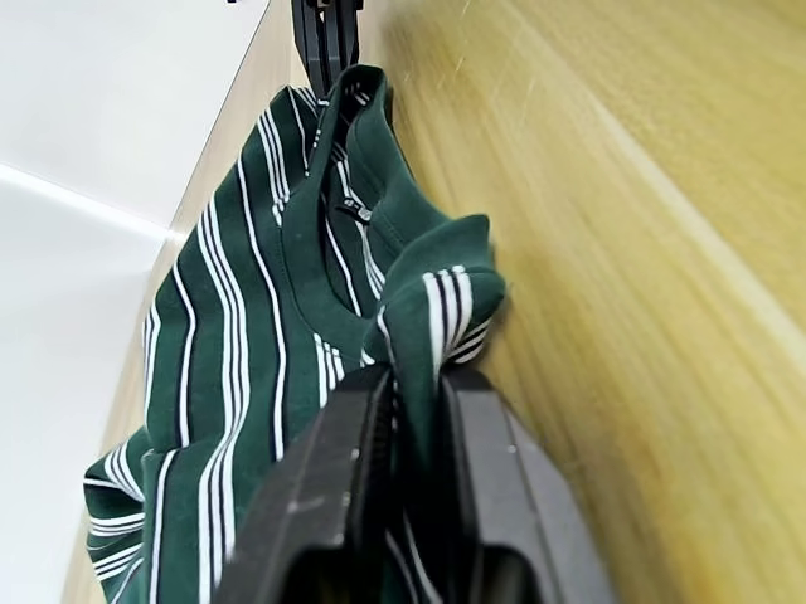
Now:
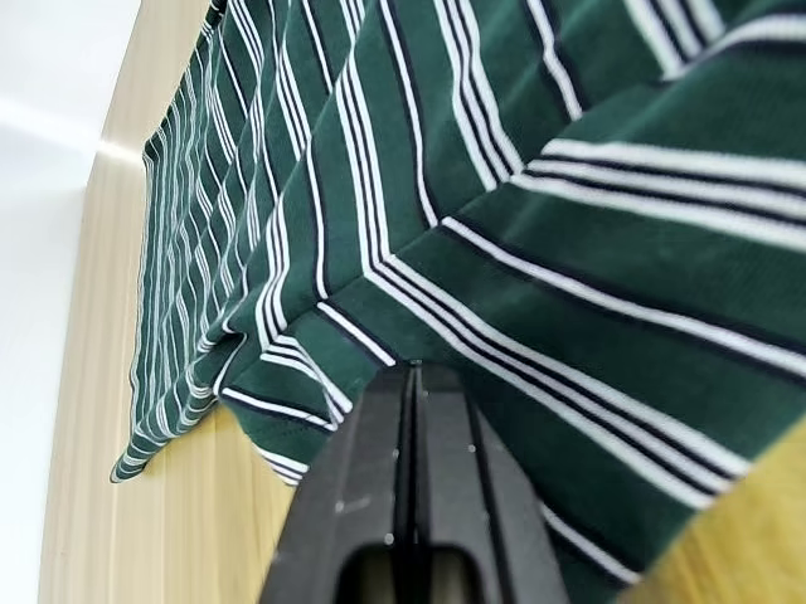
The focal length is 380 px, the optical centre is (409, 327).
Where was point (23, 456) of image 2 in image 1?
[48, 542]
